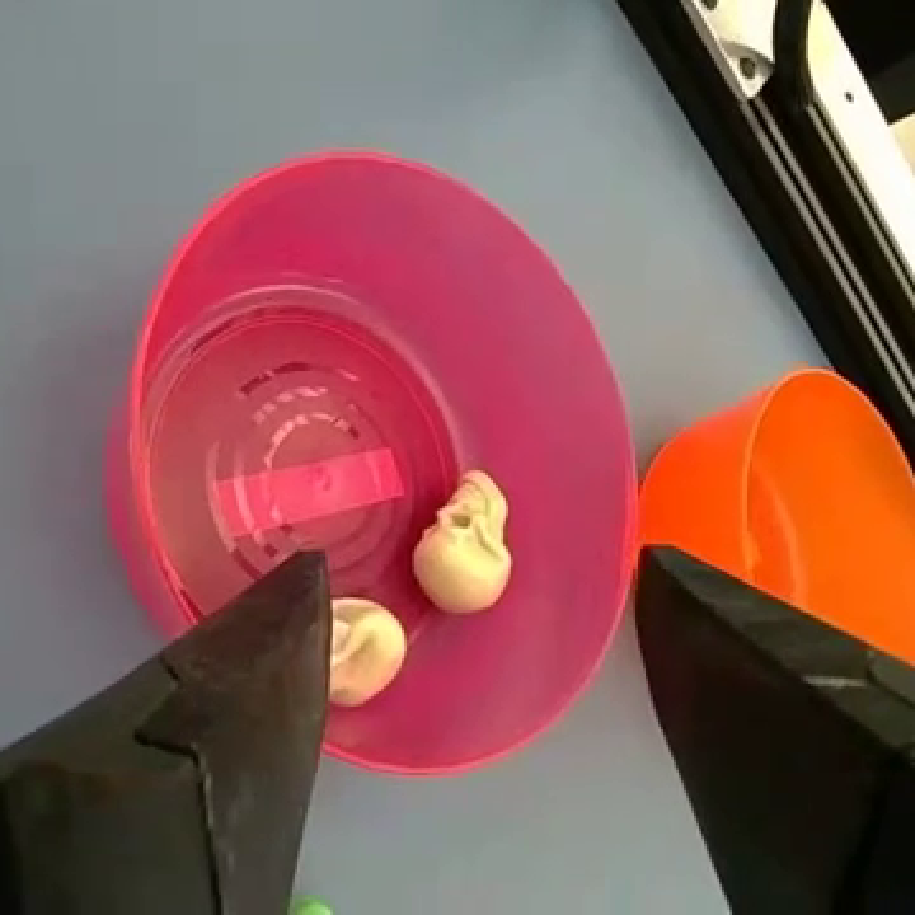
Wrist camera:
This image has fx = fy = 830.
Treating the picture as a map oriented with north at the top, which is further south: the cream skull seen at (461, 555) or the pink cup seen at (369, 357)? The cream skull
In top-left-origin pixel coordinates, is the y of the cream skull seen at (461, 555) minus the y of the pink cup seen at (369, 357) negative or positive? Positive
